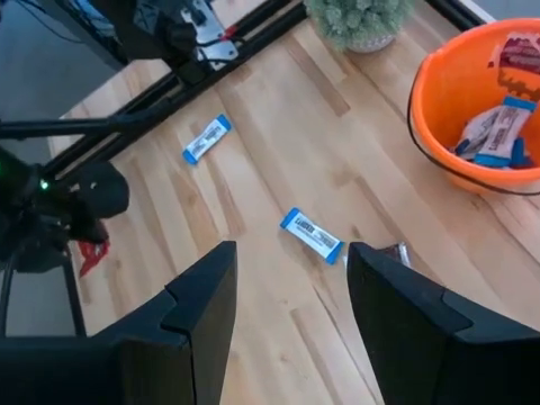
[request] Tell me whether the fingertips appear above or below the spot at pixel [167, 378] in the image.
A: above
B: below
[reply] A
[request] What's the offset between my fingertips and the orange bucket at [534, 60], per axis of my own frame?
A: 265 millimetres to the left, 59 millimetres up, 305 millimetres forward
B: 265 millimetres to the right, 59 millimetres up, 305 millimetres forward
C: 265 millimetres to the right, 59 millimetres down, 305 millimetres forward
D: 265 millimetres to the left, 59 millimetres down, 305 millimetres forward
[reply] B
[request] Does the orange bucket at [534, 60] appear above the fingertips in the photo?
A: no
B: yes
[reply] B
